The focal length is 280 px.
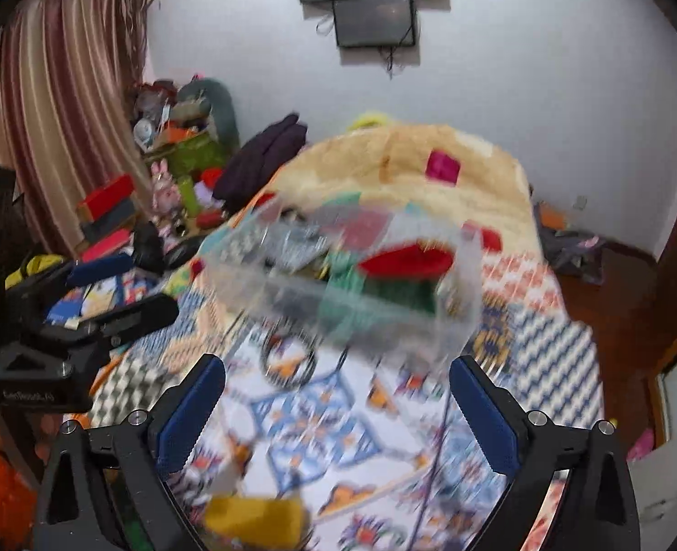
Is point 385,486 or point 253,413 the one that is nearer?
point 385,486

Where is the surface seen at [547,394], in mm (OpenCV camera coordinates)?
(210, 118, 206)

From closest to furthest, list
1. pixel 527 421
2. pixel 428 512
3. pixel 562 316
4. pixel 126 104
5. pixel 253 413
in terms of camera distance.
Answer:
pixel 527 421 < pixel 428 512 < pixel 253 413 < pixel 562 316 < pixel 126 104

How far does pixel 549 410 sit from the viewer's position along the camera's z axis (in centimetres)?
19.3

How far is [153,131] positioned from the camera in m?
1.422

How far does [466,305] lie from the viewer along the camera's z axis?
22.5 centimetres

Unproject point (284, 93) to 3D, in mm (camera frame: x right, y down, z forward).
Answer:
(-315, -1078, 1399)

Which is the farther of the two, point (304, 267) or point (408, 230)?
point (408, 230)

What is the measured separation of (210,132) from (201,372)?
6.000 ft

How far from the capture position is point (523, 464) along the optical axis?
0.158ft

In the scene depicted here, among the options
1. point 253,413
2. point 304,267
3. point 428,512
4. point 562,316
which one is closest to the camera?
point 428,512

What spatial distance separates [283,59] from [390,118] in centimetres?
71.4

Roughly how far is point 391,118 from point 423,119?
0.576 feet

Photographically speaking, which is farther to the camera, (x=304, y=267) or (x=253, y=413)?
(x=304, y=267)

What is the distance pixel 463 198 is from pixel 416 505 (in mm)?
606

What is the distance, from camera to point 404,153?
66.3 cm

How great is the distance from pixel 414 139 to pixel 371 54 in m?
0.896

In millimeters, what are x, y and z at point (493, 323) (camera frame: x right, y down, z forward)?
(173, 52, 279)

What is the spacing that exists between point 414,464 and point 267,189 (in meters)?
0.731

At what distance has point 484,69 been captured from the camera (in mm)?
964

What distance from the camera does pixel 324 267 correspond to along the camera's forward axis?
0.265 m

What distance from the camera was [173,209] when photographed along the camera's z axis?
1.017 meters

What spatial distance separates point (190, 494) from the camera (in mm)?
151
